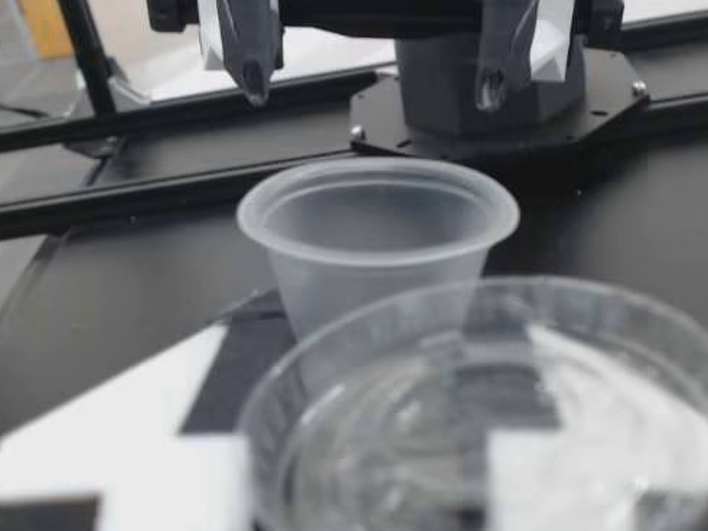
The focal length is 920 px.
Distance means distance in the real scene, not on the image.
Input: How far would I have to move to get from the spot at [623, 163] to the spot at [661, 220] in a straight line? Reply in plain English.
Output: That's roughly 8.4 centimeters.
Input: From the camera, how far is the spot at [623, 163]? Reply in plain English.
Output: Close to 59.4 centimeters.
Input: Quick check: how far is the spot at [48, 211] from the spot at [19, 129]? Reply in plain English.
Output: Approximately 20.6 centimeters.
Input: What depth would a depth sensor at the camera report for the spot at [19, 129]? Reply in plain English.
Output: 85.0 centimeters from the camera.
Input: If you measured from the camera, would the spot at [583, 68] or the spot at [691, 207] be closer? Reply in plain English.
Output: I'd say the spot at [691, 207].
